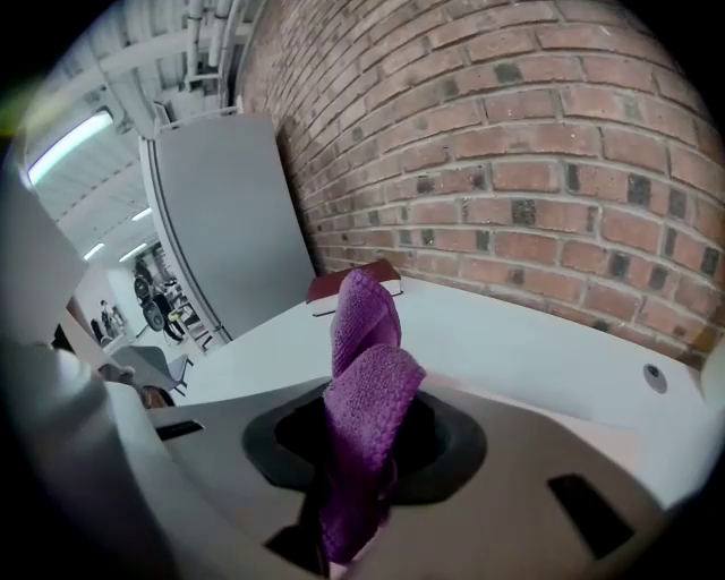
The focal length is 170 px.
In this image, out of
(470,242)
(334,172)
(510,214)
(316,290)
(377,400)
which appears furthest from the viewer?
(334,172)

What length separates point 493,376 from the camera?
0.176m

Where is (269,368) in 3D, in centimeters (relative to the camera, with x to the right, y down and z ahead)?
(-17.9, 14.8, 28.5)

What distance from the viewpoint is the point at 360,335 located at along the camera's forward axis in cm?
7.7

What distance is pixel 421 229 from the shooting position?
0.383 meters

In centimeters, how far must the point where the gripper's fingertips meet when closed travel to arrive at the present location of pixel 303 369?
20.6

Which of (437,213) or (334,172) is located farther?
(334,172)

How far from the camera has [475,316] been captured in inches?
11.02

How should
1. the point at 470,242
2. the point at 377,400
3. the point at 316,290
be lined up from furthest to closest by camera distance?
the point at 316,290 > the point at 470,242 > the point at 377,400

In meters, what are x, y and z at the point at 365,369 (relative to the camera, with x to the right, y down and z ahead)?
(0.001, 0.035, 0.072)

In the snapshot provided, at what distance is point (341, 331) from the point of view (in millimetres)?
79

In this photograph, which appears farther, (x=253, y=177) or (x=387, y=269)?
(x=253, y=177)

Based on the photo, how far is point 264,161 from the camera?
0.578m

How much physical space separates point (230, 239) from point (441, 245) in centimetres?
76.5

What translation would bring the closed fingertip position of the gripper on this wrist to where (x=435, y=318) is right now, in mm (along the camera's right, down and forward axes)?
(142, -1, 197)

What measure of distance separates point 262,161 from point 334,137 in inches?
15.11

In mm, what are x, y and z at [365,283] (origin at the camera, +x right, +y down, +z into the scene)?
(1, -4, 81)

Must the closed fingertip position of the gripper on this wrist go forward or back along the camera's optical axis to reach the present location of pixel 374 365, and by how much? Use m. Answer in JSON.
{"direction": "back", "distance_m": 0.033}

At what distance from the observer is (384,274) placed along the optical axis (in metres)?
0.414

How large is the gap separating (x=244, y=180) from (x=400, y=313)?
794mm

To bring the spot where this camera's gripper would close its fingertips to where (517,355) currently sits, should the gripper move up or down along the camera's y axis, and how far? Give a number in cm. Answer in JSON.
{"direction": "down", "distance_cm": 3.9}

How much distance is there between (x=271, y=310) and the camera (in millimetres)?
768

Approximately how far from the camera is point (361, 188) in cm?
46.3

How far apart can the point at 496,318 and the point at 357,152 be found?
0.531 m

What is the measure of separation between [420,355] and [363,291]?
0.208m

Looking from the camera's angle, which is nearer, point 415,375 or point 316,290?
point 415,375

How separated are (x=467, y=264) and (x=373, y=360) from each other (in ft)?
1.153
